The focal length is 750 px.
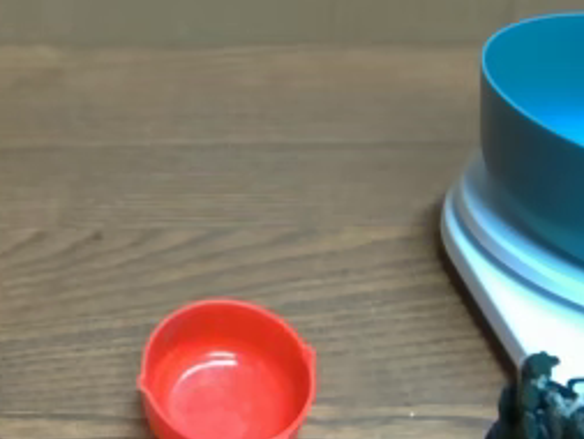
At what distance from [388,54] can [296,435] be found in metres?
0.405

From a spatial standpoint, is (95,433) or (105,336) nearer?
(95,433)

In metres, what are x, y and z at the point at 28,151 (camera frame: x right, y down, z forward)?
(-0.164, -0.042, 0.449)

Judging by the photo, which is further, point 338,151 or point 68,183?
point 338,151

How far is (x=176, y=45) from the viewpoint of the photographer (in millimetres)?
602

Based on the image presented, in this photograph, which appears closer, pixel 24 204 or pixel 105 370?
pixel 105 370

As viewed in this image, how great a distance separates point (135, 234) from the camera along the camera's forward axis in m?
0.393

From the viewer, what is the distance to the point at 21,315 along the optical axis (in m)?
0.336

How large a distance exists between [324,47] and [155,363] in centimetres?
38.8

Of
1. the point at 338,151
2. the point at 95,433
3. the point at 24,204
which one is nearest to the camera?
the point at 95,433

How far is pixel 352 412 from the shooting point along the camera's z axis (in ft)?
1.044

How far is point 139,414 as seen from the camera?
302 millimetres

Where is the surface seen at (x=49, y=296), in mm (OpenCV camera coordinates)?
(-115, 37, 348)

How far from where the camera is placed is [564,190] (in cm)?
32.0

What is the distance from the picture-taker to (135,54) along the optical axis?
0.579m

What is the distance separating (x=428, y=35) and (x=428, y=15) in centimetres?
1.9

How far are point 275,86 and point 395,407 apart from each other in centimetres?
29.1

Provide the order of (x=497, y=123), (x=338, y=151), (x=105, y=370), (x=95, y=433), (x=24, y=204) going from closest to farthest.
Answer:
(x=95, y=433), (x=105, y=370), (x=497, y=123), (x=24, y=204), (x=338, y=151)

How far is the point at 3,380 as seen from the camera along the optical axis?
306 mm

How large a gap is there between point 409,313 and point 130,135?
21.3cm

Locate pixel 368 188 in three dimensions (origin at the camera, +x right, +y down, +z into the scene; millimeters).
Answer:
(42, -19, 453)

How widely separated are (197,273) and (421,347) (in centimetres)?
10.8

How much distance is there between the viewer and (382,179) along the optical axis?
18.26 inches
